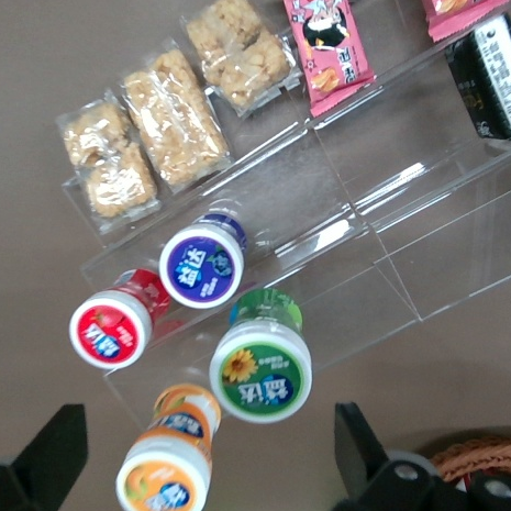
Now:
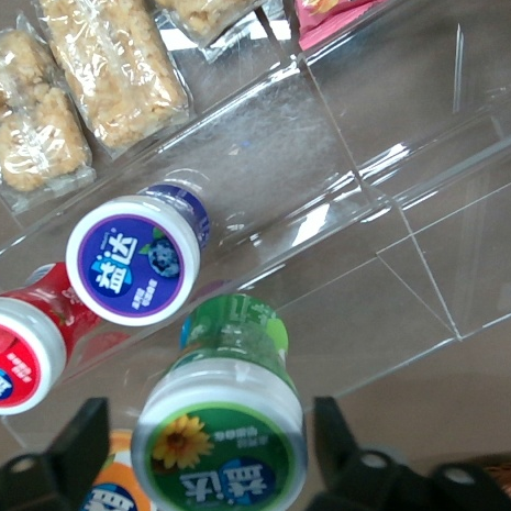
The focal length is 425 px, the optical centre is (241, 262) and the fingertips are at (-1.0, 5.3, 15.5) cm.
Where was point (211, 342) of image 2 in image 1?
[252, 315]
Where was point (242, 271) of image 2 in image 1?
[268, 275]
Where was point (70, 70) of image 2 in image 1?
[145, 130]
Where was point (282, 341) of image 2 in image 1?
[298, 318]
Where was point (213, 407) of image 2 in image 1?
[258, 344]
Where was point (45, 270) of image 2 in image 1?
[130, 274]
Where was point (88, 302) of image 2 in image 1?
[172, 293]
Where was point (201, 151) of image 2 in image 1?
[241, 189]
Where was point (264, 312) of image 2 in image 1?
[286, 299]
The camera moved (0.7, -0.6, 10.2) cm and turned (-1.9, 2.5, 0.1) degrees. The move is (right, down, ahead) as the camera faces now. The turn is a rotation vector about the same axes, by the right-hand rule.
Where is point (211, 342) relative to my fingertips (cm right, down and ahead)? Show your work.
Same point in image 1: (252, 315)
Lens distortion: small
Without the rotation = (252, 315) rotated by (1.9, -2.5, -0.1) degrees = (234, 301)
Shift in y = 301 − 342 = -41 px
Pixels from centre = 301 − 262 = 39 px
Depth = (focal length × move down − pixels from centre × move ahead) ÷ shift = (425 × (-0.6) − 39 × 10.2) ÷ (-41) = (-255 − 397.8) ÷ (-41) = -652.8 ÷ (-41) = 15.9 cm
Right of the camera = (x − centre x) × depth ÷ focal length = (211 − 241) × 15.9 ÷ 425 = -1.1 cm
Down from the camera = (y − centre y) × depth ÷ focal length = (342 − 262) × 15.9 ÷ 425 = 3.0 cm
From the fingertips = (right, down, depth) − fingertips = (-1.1, 3.0, 15.9) − (-1.0, 5.3, 15.5) = (-0.1, -2.3, 0.4) cm
Between the fingers? no
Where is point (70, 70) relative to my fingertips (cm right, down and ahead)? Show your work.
Same point in image 1: (145, 130)
Lens distortion: small
Without the rotation = (145, 130) rotated by (1.9, -2.5, -0.1) degrees = (124, 113)
Shift in x = 124 − 70 = 54 px
Pixels from centre = 124 − 241 = -117 px
Depth = (focal length × move right − pixels from centre × move ahead) ÷ shift = (425 × 0.7 − (-117) × 10.2) ÷ 54 = (297.5 − (-1193.4)) ÷ 54 = 1490.9 ÷ 54 = 27.6 cm
Right of the camera ≈ -11.2 cm
Down from the camera ≈ -12.6 cm
From the fingertips = (right, down, depth) − fingertips = (-11.2, -12.6, 27.6) − (-1.0, 5.3, 15.5) = (-10.2, -17.9, 12.1) cm
Between the fingers? no
